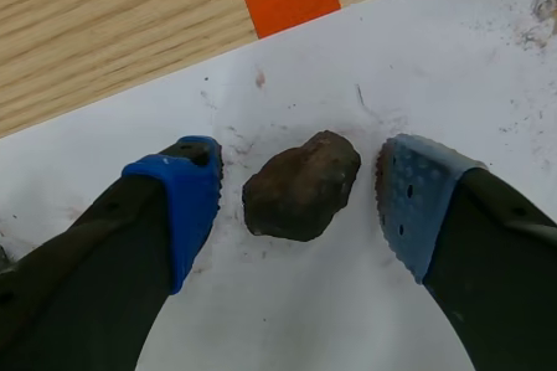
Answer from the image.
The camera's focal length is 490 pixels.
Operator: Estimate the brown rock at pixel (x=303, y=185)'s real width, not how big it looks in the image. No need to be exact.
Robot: Somewhere near 19 millimetres.
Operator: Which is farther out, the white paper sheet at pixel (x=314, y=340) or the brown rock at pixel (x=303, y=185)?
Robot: Looks like the white paper sheet.
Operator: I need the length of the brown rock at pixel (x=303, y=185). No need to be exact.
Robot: Roughly 30 millimetres at its longest.
